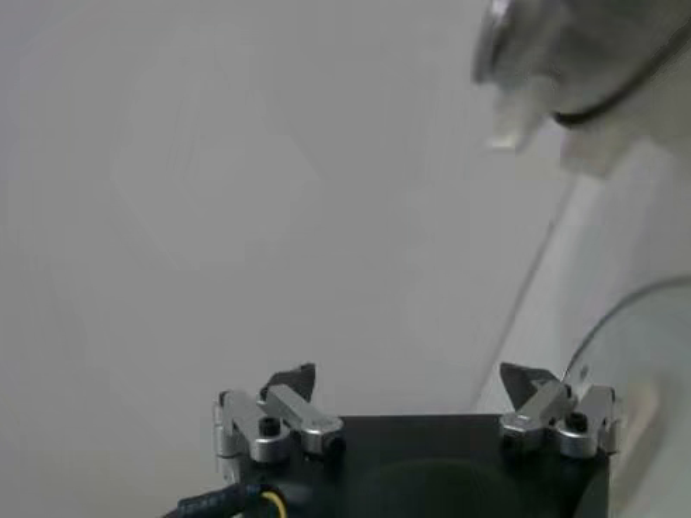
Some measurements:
Judging by eye, the spot at pixel (x=10, y=33) is 25.7in from the camera.
Measured from the camera, the closer of the spot at pixel (x=638, y=102) and the spot at pixel (x=116, y=458) is the spot at pixel (x=638, y=102).
Between the spot at pixel (x=617, y=37) and the spot at pixel (x=275, y=239), the one more in the foreground is the spot at pixel (x=617, y=37).
The distance between the camera and the spot at pixel (x=42, y=389) comes out to 30.3in.
Along the camera's viewing axis, the spot at pixel (x=106, y=28) is 25.3in out.
